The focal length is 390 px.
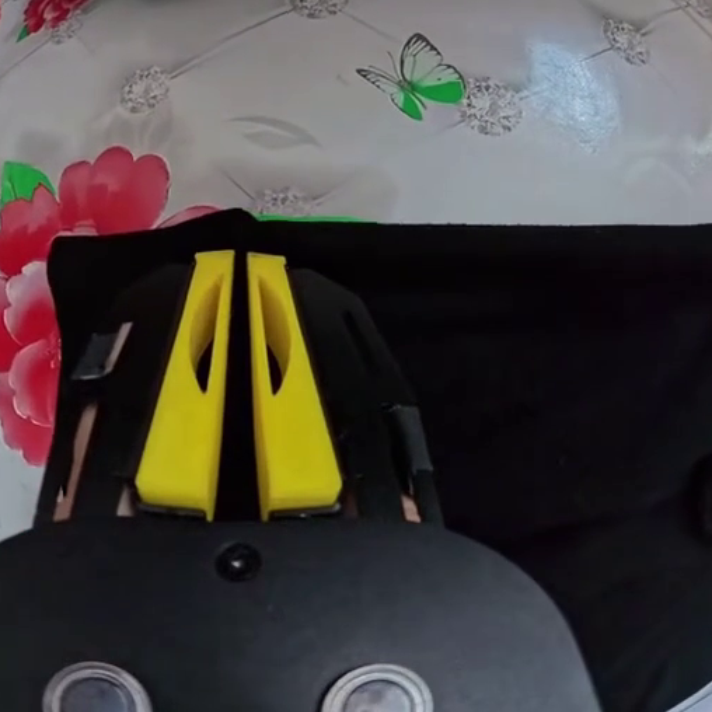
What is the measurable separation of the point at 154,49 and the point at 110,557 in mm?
308

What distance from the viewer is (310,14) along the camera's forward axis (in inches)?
7.76

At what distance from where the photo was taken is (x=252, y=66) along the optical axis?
0.20 m

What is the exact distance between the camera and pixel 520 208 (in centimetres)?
21.0

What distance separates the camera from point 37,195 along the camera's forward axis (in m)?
0.21

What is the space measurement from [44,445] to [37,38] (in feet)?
1.20

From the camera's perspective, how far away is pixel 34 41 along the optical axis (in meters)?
0.19

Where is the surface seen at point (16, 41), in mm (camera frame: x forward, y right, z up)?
(193, -313, 290)

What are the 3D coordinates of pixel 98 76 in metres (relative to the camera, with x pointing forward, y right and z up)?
(0.199, -0.186, 0.205)

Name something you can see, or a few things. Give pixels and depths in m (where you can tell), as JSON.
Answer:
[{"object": "shiny flowered bed cover", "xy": [299, 48], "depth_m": 0.200}, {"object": "black pants", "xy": [580, 384]}]

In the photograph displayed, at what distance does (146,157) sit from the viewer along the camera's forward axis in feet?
0.67

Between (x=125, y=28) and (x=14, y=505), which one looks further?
(x=14, y=505)

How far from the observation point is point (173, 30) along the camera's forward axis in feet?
0.65

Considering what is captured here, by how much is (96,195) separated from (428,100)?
0.23m

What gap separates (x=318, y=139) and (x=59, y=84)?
0.750 feet

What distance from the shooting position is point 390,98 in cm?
20.4
